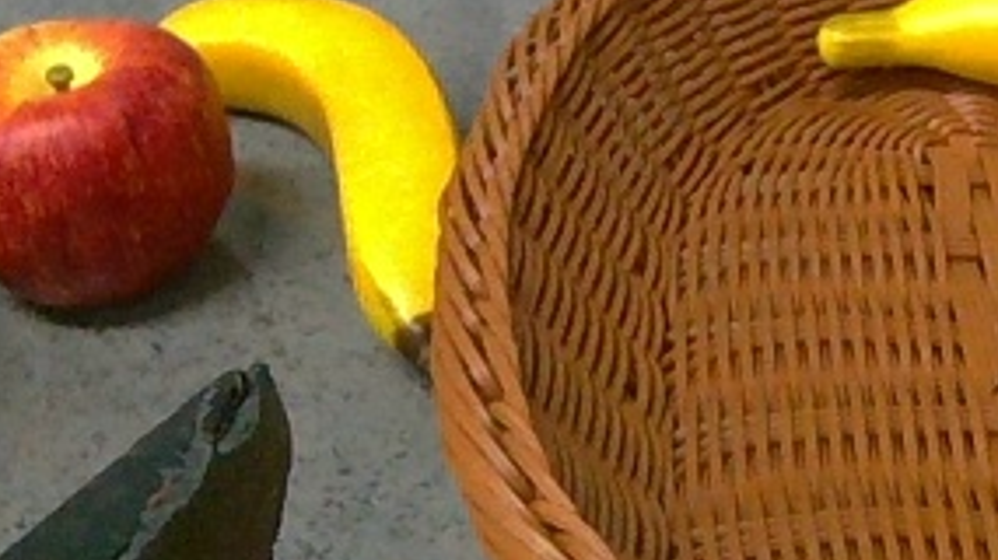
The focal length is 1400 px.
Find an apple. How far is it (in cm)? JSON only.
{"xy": [75, 134], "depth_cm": 33.0}
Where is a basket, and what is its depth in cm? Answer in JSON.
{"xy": [828, 449], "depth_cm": 30.0}
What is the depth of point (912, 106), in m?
0.418
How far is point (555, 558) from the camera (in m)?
0.201
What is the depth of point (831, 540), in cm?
27.8
